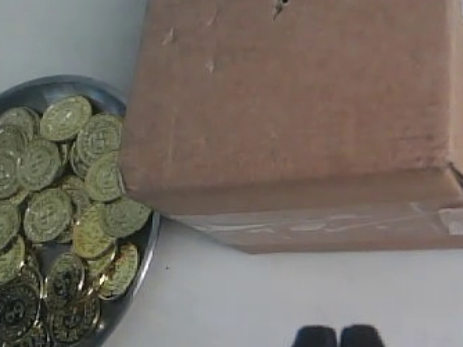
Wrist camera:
- Looking at the picture, what's the actual width of the gold coin @ (x=70, y=113), in m?
- 0.03 m.
